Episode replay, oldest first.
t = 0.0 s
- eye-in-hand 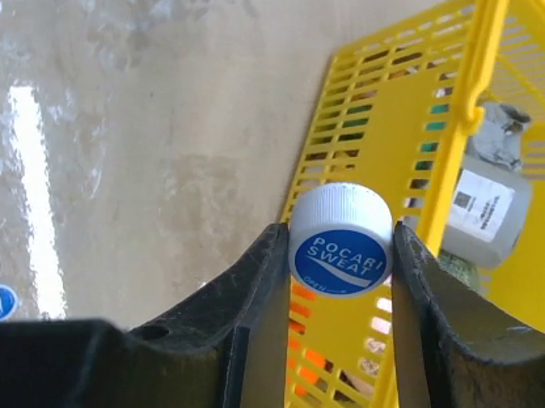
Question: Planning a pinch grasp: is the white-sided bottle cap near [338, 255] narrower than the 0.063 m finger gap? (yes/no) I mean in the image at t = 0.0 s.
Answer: yes

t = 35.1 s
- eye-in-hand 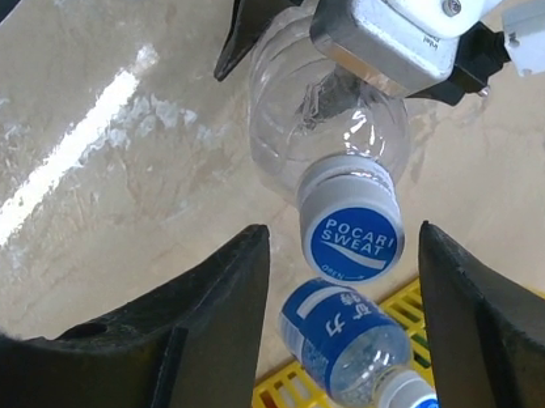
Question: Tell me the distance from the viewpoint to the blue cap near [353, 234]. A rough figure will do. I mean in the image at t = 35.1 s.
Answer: 0.14 m

